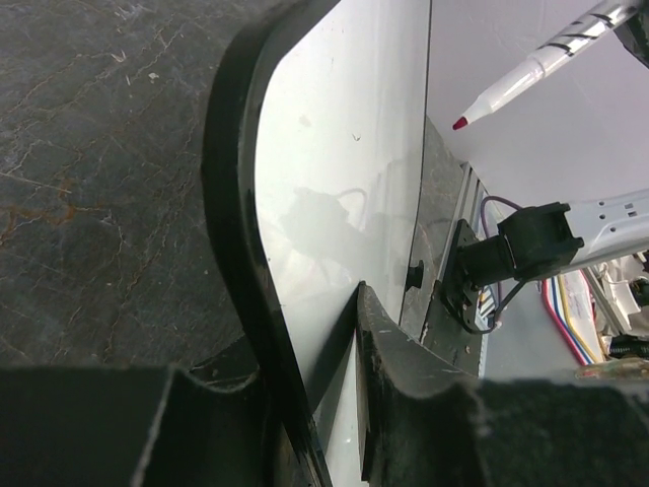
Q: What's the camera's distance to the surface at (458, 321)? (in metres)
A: 0.509
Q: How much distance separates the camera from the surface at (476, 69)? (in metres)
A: 0.703
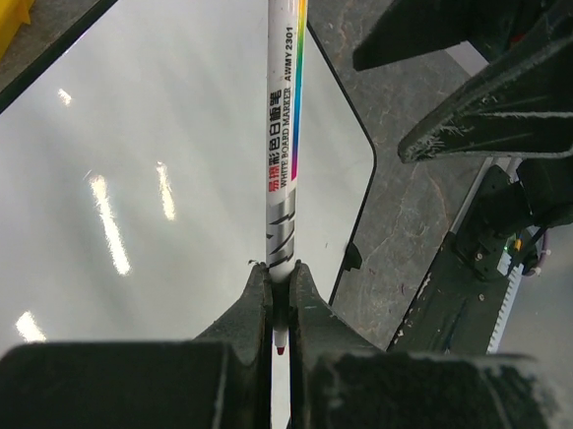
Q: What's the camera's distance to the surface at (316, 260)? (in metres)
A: 0.359
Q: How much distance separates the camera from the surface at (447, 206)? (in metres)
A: 0.539
